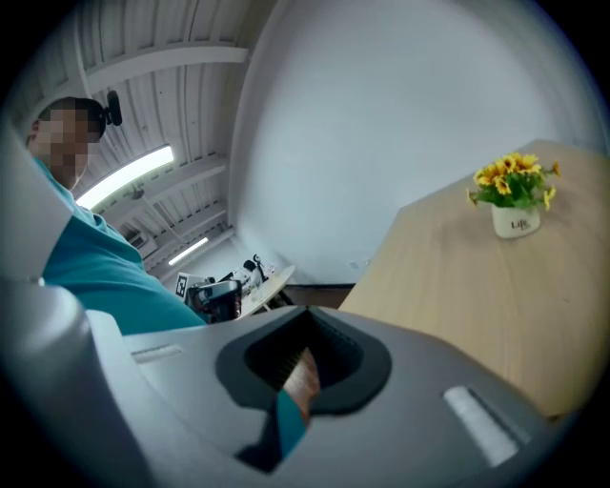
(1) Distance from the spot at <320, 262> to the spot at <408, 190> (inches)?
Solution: 56.8 inches
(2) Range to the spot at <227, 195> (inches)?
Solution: 111.5 inches
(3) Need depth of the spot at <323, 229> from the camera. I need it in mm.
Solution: 1600 millimeters
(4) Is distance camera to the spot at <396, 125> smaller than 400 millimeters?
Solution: no
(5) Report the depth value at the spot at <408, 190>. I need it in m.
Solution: 0.816 meters
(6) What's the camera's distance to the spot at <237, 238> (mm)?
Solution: 4315 millimeters
